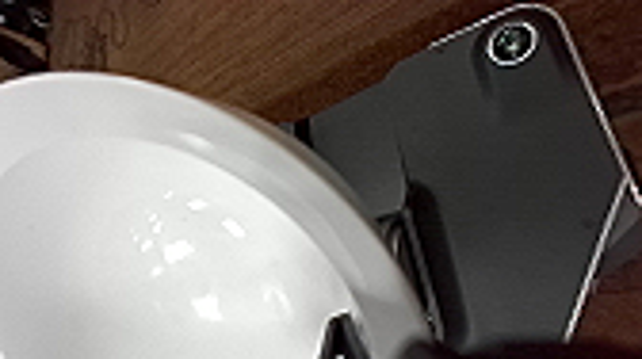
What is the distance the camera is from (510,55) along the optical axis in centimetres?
42.3

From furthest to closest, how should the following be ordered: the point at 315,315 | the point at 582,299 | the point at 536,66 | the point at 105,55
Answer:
the point at 105,55 → the point at 536,66 → the point at 582,299 → the point at 315,315

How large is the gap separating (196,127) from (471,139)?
40.9cm

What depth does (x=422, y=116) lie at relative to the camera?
486mm

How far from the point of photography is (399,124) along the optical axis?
505 mm

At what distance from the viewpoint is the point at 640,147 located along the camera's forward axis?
371 millimetres

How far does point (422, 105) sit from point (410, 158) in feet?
0.26

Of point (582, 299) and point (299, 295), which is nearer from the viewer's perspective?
point (299, 295)

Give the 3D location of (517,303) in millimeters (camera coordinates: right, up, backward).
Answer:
(221, -140, -387)

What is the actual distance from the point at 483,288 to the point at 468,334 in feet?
0.19

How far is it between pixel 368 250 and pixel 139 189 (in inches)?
3.85

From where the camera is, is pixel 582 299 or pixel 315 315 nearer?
pixel 315 315

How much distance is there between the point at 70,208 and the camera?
14.7cm

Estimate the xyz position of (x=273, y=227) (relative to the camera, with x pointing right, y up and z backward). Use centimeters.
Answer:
(-1.9, -1.9, -13.9)

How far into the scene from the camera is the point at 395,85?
52.0cm

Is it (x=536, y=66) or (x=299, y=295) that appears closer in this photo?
(x=299, y=295)

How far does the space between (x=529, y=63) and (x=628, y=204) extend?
0.19m

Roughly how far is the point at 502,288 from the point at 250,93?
70.6 cm

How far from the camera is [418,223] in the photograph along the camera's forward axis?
45.9 centimetres

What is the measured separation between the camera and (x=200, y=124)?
0.359 feet

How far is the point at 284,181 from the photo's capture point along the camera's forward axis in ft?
0.35

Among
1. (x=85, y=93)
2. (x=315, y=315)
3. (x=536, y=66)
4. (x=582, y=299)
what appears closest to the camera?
(x=85, y=93)

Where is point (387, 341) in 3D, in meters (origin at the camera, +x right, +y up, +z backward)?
(0.023, -0.054, -0.115)
